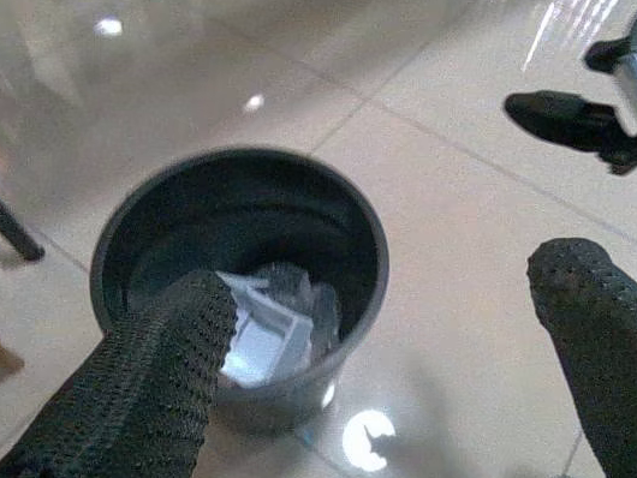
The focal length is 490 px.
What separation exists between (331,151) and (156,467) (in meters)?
0.754

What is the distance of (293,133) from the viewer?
0.817 m

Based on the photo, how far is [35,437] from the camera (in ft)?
0.196

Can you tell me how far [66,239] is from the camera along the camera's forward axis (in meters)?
0.695

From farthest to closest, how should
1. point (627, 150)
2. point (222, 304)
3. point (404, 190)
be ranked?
1. point (404, 190)
2. point (627, 150)
3. point (222, 304)

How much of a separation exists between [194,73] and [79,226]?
0.339 m

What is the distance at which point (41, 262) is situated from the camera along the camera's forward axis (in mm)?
672

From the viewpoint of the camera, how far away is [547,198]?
760mm

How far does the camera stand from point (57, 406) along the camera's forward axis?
0.063 meters

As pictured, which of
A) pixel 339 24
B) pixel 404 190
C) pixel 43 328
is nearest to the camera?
pixel 43 328

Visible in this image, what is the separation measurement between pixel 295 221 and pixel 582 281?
17.78 inches

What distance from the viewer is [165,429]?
2.76 inches

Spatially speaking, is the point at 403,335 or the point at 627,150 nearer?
the point at 627,150

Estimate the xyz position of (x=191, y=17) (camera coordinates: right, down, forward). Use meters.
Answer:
(-0.237, -0.418, 0.950)

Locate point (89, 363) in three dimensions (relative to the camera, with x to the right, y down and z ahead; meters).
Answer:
(-0.031, 0.017, 0.069)

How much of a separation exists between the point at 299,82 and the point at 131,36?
0.322 metres

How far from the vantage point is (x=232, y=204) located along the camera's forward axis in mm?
514

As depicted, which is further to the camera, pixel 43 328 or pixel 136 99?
pixel 136 99

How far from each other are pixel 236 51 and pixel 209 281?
35.20 inches

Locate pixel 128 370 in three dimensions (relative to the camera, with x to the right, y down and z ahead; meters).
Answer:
(-0.025, 0.018, 0.066)

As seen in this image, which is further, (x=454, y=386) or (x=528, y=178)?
(x=528, y=178)

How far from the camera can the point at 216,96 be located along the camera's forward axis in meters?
0.852

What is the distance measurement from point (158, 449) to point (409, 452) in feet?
1.793
